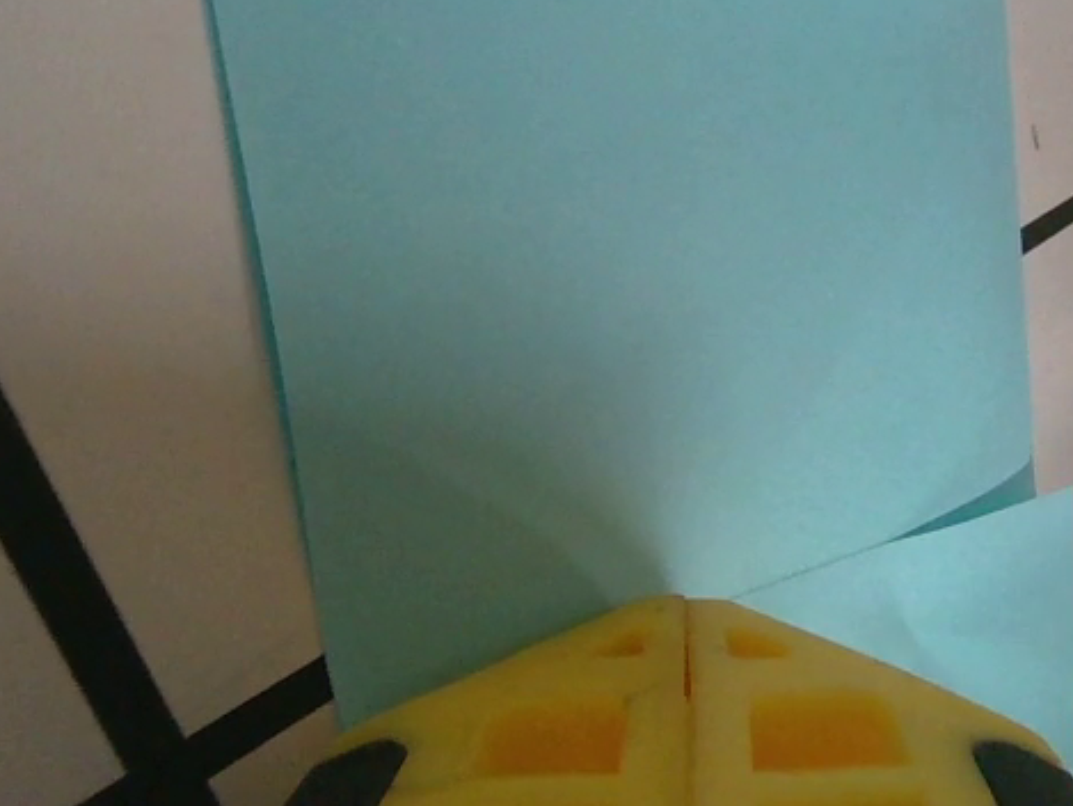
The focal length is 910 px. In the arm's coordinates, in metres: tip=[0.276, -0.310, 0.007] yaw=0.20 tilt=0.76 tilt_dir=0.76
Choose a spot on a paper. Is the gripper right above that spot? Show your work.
Paper: at (618, 220)
Where the gripper would land: (666, 642)
Error right in the picture: about -0.006 m
Error up in the picture: about 0.044 m
Picture right, in the arm's axes = (cos(yaw), sin(yaw)) = (cos(0.20), sin(0.20)) = (0.980, 0.199)
Picture up, in the arm's axes = (-sin(yaw), cos(yaw)) = (-0.199, 0.980)
Move = error right * picture right + error up * picture up = -0.006 * (0.980, 0.199) + 0.044 * (-0.199, 0.980) = (-0.015, 0.042) m
New position = tip + move = (0.276, -0.310) + (-0.015, 0.042) = (0.261, -0.268) m
Length of the move = sqrt((-0.015)^2 + 0.042^2) = 0.045 m
Lined up (within 0.02 m)? 0.045 >= 0.02, so no
